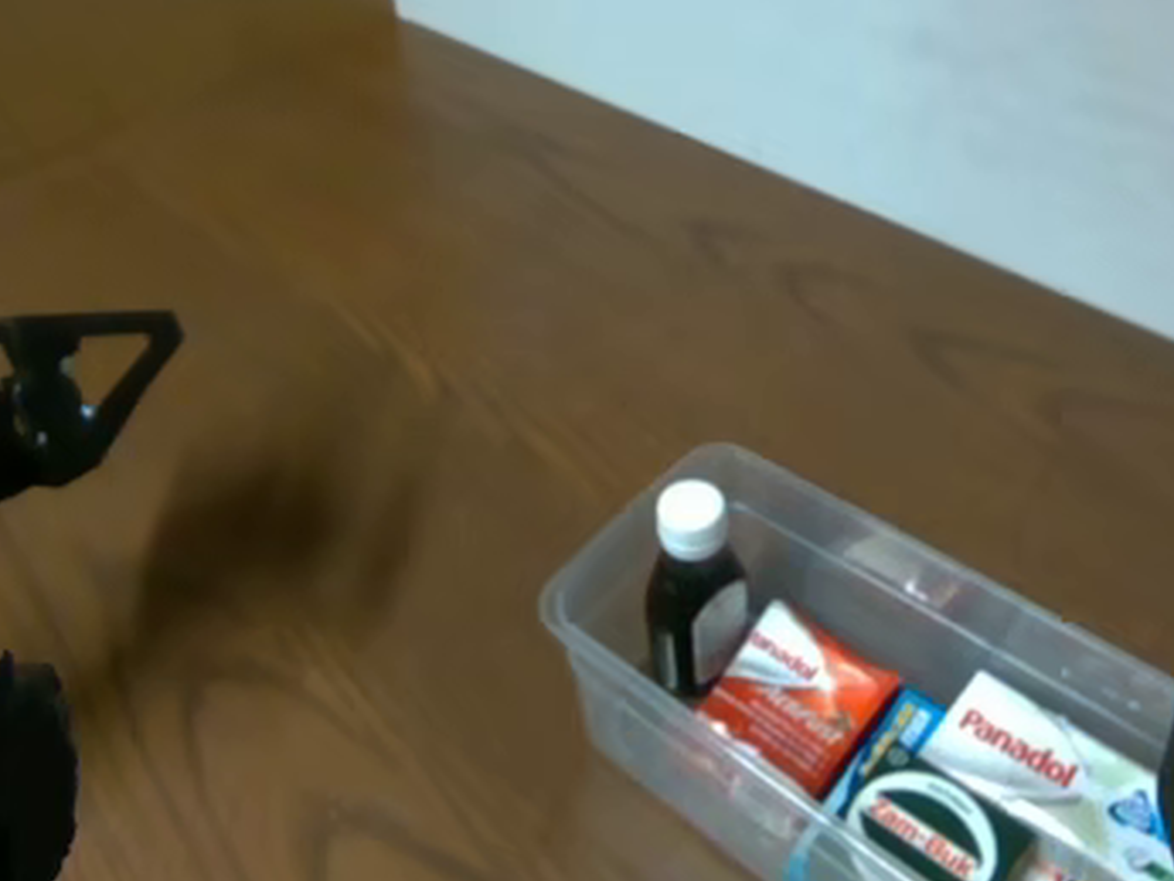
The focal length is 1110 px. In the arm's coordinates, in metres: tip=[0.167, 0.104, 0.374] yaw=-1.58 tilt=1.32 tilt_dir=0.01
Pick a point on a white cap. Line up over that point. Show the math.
White cap: at (689, 505)
Where the gripper would land: below the image
Gap right in the image ≈ 0.006 m
Gap up in the image ≈ 0.286 m
Image right, in the arm's axes = (cos(yaw), sin(yaw)) = (cos(-1.58), sin(-1.58)) = (-0.009, -1.000)
Image up, in the arm's axes = (-sin(yaw), cos(yaw)) = (1.000, -0.009)
Move = gap right × image right + gap up × image up = 0.006 × (-0.009, -1.000) + 0.286 × (1.000, -0.009) = (0.286, -0.009) m
Target = tip + move = (0.167, 0.104) + (0.286, -0.009) = (0.453, 0.095) m
Distance to move = √(0.286² + (-0.009)²) = 0.286 m
Already lined up (within 0.02 m)? 0.286 ≥ 0.02, so no
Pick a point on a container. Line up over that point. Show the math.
Container: at (886, 596)
Where the gripper would land: below the image
Gap right in the image ≈ 0.093 m
Gap up in the image ≈ 0.276 m
Image right, in the arm's axes = (cos(yaw), sin(yaw)) = (cos(-1.58), sin(-1.58)) = (-0.009, -1.000)
Image up, in the arm's axes = (-sin(yaw), cos(yaw)) = (1.000, -0.009)
Move = gap right × image right + gap up × image up = 0.093 × (-0.009, -1.000) + 0.276 × (1.000, -0.009) = (0.275, -0.095) m
Target = tip + move = (0.167, 0.104) + (0.275, -0.095) = (0.442, 0.009) m
Distance to move = √(0.275² + (-0.095)²) = 0.291 m
Already lined up (within 0.02 m)? 0.291 ≥ 0.02, so no
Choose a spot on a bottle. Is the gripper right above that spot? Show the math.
Bottle: at (699, 583)
Where the gripper would land: below the image
Gap right in the image ≈ 0.008 m
Gap up in the image ≈ 0.272 m
Image right, in the arm's axes = (cos(yaw), sin(yaw)) = (cos(-1.58), sin(-1.58)) = (-0.009, -1.000)
Image up, in the arm's axes = (-sin(yaw), cos(yaw)) = (1.000, -0.009)
Move = gap right × image right + gap up × image up = 0.008 × (-0.009, -1.000) + 0.272 × (1.000, -0.009) = (0.272, -0.010) m
Target = tip + move = (0.167, 0.104) + (0.272, -0.010) = (0.439, 0.094) m
Distance to move = √(0.272² + (-0.010)²) = 0.272 m
Lined up (within 0.02 m)? 0.272 ≥ 0.02, so no
